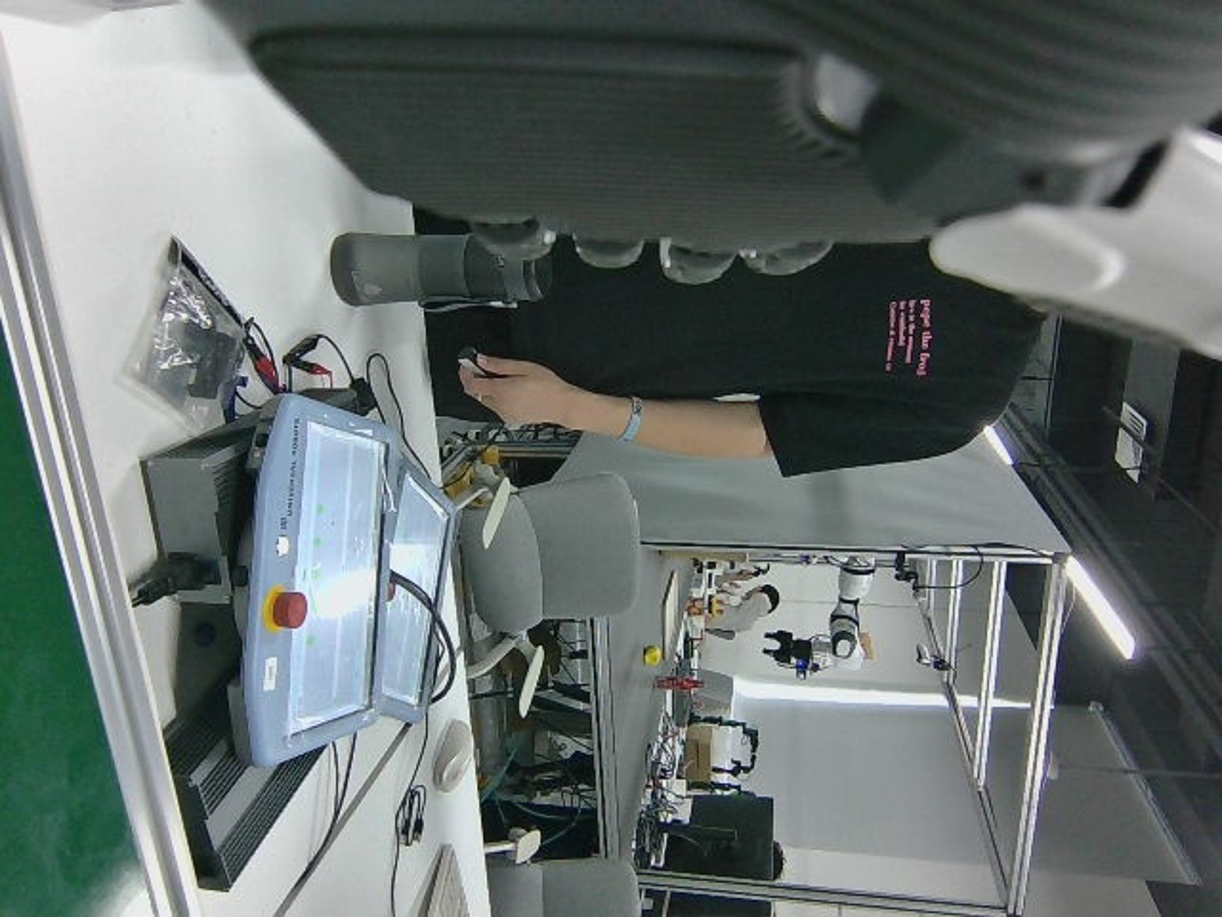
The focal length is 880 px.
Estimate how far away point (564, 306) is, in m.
1.10
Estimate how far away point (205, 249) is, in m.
0.73
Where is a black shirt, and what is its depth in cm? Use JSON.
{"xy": [875, 358], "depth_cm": 106.6}
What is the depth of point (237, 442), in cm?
70.2
